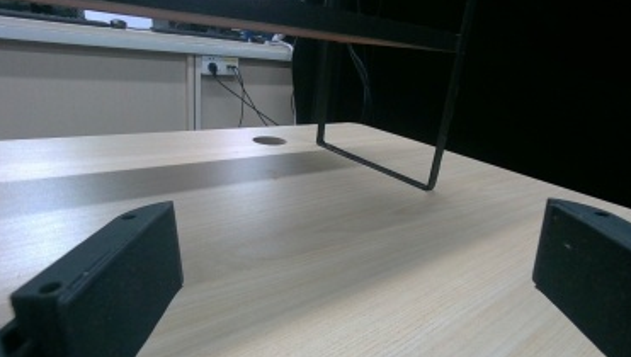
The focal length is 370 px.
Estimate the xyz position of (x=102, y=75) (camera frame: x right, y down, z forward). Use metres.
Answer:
(-0.832, -0.403, 1.470)

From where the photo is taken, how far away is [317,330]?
19.8 centimetres

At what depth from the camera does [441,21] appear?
4.118 feet

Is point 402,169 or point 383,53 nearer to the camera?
point 402,169

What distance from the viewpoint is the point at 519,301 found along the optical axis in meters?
0.24

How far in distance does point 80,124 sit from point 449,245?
1.59 meters

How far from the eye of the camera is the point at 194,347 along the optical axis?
179mm

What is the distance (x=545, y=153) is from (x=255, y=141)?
35.31 inches

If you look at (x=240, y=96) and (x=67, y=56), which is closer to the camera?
(x=67, y=56)

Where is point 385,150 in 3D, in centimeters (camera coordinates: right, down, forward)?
(11.4, -4.6, 60.1)

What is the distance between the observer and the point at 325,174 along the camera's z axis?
448mm

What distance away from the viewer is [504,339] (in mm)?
205

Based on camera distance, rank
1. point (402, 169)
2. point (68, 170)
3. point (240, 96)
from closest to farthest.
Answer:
point (68, 170)
point (402, 169)
point (240, 96)

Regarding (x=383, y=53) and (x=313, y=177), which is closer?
(x=313, y=177)

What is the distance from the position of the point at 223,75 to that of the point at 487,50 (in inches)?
46.21

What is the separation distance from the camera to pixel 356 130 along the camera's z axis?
73.7 centimetres

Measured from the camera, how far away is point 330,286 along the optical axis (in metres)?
0.23

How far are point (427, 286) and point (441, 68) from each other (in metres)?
1.19

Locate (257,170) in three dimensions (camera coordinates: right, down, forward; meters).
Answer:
(-0.067, -0.009, 0.432)

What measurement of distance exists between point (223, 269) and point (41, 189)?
19.8 cm

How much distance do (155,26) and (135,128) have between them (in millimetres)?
493

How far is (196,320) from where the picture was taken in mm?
197

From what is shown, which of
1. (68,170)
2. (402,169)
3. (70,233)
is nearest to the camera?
(70,233)
